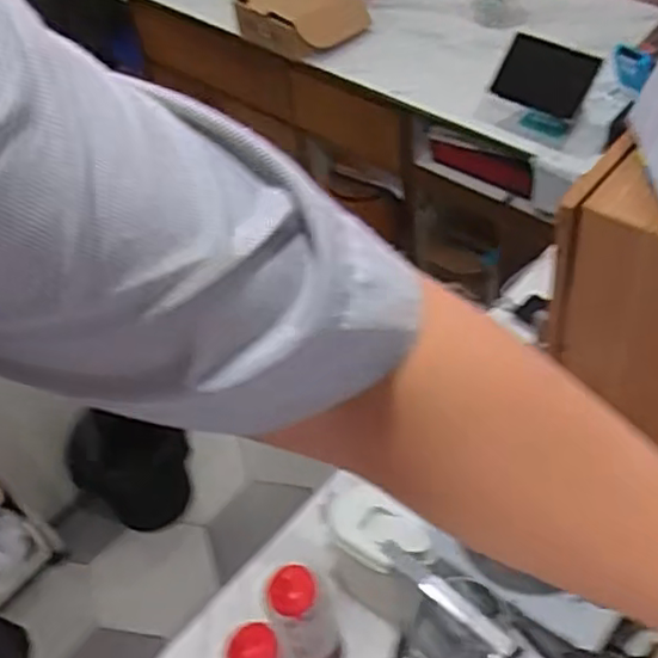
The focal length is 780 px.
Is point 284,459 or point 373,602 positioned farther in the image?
point 284,459

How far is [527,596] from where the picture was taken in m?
0.991

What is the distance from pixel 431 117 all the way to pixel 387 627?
148.4 centimetres

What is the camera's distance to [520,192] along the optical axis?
2.169 m

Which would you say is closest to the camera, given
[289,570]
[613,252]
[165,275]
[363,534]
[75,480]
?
[165,275]

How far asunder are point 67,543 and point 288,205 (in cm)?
227.5

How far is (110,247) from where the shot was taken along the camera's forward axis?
0.219 metres

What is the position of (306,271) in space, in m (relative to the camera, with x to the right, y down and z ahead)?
(-0.007, -0.018, 0.249)

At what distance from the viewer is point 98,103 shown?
0.218 m

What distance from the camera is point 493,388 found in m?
0.275

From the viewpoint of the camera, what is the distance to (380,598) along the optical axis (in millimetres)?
1100

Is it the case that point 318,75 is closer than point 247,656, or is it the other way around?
point 247,656

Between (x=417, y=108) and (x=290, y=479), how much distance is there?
1.091 metres

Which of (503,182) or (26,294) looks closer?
(26,294)

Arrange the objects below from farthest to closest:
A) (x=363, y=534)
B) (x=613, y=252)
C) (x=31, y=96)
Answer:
(x=363, y=534) > (x=613, y=252) > (x=31, y=96)

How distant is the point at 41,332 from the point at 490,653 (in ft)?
2.385

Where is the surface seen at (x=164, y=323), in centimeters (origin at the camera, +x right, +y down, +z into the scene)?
(-4.8, -0.2, 23.2)

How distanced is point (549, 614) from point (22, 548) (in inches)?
63.93

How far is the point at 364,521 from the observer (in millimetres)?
995

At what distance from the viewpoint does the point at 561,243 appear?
85.9 cm

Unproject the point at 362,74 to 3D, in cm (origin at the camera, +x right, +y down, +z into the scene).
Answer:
(9.9, -73.2, 230.4)

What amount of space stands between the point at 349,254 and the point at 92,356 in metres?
0.086

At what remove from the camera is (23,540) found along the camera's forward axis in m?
2.136
